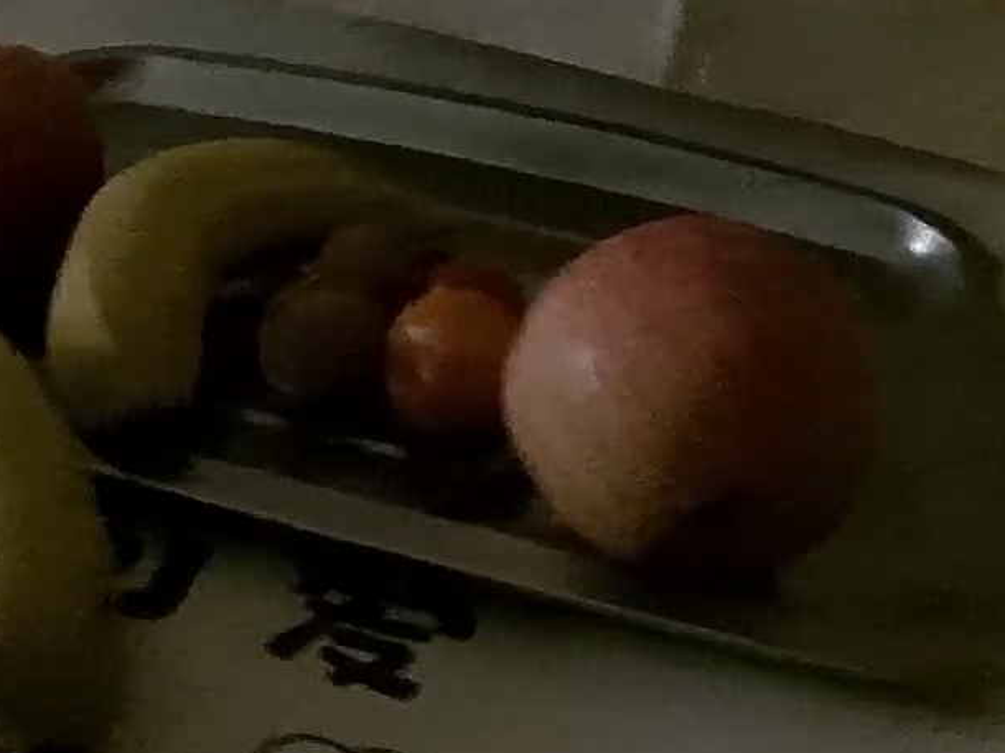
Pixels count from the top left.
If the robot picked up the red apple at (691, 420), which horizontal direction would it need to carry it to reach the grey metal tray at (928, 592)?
right
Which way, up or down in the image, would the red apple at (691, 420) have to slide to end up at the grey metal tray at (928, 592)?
down
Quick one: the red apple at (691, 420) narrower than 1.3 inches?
no
